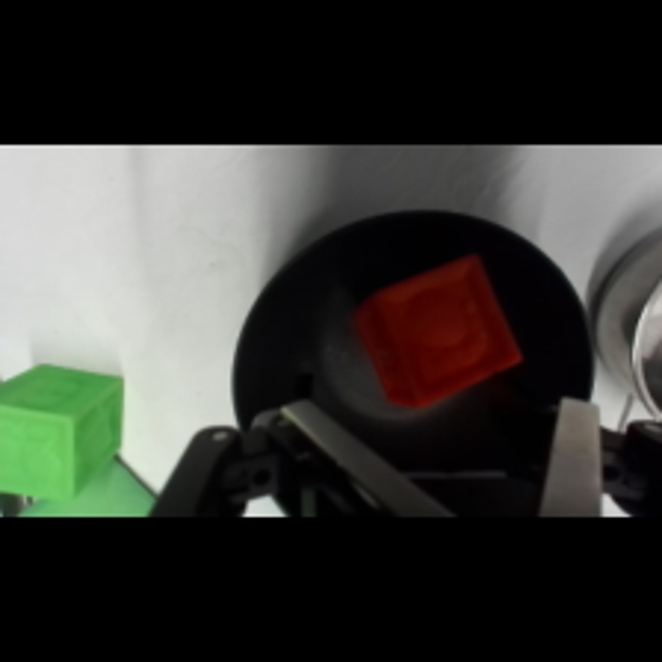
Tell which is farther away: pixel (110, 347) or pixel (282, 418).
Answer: pixel (110, 347)
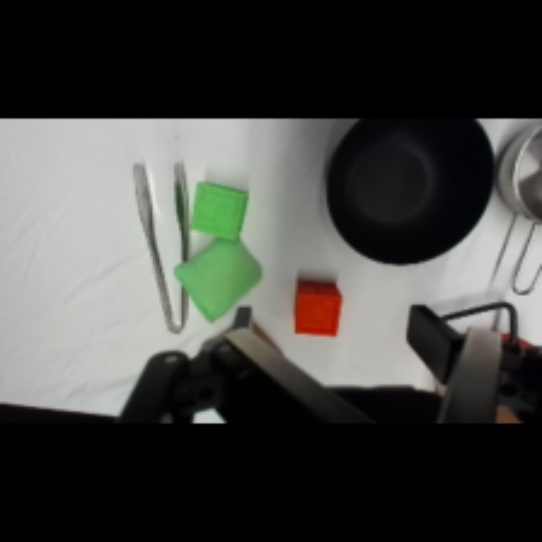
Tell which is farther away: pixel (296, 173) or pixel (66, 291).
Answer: pixel (66, 291)
